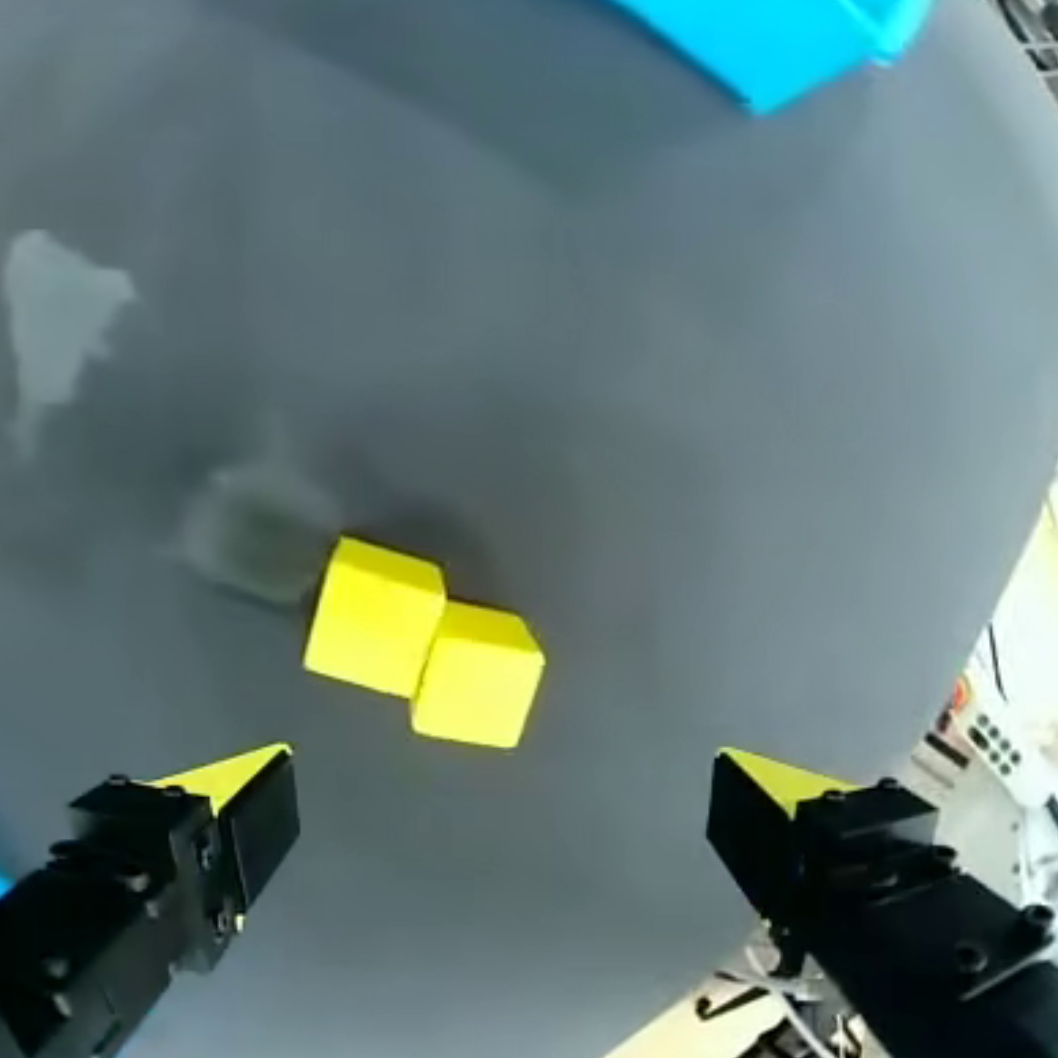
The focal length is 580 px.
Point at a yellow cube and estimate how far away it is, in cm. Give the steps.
Pixel: (484, 669)
Edges: (426, 660), (532, 696)
Span in pixels = √((532 − 426)² + (696 − 660)²) = 112 px
Physical span ≈ 3.1 cm
Depth = focal length × physical span / span in pixels = 580 × 3.1 / 112 = 16.1 cm
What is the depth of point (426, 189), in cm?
14.6
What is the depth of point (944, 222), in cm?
18.1
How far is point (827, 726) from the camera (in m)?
0.224
